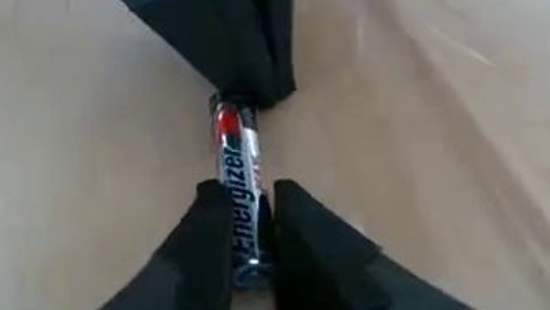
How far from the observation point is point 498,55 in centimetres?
13.7

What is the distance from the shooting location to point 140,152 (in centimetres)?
11.4

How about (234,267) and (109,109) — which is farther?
(109,109)

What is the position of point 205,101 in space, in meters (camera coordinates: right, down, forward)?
(-0.017, -0.013, 0.124)

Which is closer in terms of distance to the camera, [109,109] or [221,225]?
[221,225]

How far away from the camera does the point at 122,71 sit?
0.417 ft

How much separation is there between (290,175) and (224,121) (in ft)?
0.060

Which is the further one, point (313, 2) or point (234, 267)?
point (313, 2)

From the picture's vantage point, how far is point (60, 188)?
4.25 inches

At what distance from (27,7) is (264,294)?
0.101m

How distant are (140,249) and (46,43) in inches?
2.53

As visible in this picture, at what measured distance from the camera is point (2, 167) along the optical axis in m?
0.110

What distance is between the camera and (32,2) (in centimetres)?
13.9

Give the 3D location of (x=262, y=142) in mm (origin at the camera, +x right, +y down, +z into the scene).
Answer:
(-3, -3, 119)

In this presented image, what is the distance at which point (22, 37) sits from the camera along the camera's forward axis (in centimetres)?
13.1

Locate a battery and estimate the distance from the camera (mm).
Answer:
(239, 185), 107 mm

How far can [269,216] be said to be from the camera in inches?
4.14

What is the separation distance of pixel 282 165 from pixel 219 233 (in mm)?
36
